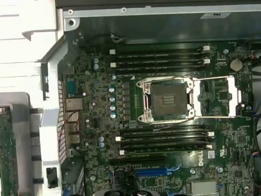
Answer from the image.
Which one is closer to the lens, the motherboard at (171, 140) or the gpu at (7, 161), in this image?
The gpu
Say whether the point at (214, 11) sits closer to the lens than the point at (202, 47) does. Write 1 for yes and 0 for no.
1
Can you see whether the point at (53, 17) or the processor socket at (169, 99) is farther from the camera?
The processor socket at (169, 99)
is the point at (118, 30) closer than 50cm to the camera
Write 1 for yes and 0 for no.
1
